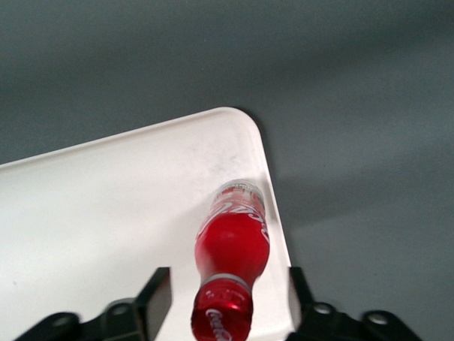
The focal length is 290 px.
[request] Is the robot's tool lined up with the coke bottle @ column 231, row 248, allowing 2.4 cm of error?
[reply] Yes
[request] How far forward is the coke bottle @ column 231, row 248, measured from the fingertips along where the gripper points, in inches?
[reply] ~0.8 in
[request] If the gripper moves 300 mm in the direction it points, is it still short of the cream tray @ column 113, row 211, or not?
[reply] No
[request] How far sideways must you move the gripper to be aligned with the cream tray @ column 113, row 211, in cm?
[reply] Left by 12.6 cm
